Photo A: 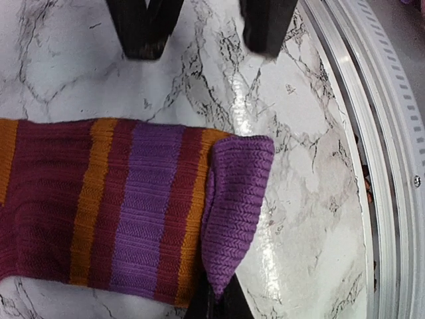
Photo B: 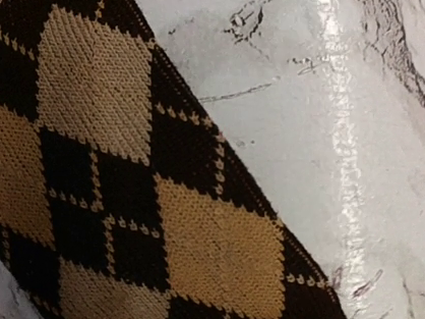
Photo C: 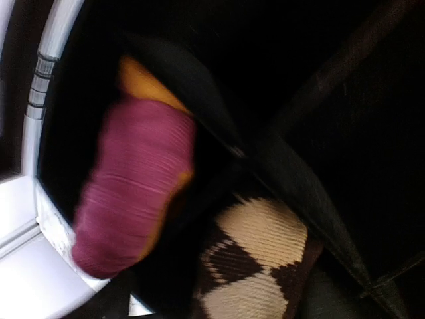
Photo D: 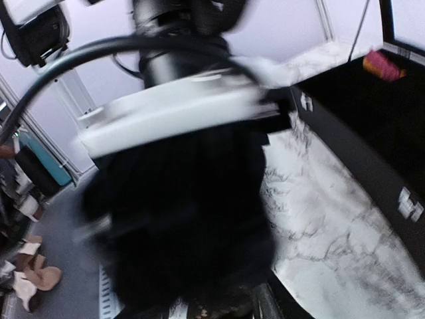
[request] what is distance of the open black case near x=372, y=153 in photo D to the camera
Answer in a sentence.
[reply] The camera sees the open black case near x=372, y=153 in photo D at a depth of 19.4 centimeters.
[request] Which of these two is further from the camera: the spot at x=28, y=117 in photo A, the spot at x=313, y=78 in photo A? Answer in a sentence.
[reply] From the camera's viewpoint, the farther of the spot at x=28, y=117 in photo A and the spot at x=313, y=78 in photo A is the spot at x=313, y=78 in photo A.
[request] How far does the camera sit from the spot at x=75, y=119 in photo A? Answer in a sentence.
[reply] From where the picture was taken, the spot at x=75, y=119 in photo A is about 10.1 centimeters away.
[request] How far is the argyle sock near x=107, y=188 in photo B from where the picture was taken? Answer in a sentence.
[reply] Seen from the camera, the argyle sock near x=107, y=188 in photo B lies at a depth of 8.7 centimeters.
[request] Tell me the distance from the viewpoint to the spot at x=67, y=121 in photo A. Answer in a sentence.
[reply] The distance from the camera to the spot at x=67, y=121 in photo A is 9.8 centimeters.
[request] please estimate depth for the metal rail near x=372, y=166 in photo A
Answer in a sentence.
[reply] The z-distance from the camera to the metal rail near x=372, y=166 in photo A is 13.4 centimeters.
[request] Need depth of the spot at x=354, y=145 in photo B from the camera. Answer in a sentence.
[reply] The camera sees the spot at x=354, y=145 in photo B at a depth of 9.6 centimeters.
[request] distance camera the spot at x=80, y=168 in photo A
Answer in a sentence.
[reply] The spot at x=80, y=168 in photo A lies at roughly 9.3 centimeters from the camera.
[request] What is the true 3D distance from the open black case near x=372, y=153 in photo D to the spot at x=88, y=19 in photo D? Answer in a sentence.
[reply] As the crow flies, the open black case near x=372, y=153 in photo D to the spot at x=88, y=19 in photo D is 70.1 centimeters.
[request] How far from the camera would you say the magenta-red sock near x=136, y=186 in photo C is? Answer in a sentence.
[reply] The camera sees the magenta-red sock near x=136, y=186 in photo C at a depth of 7.9 centimeters.
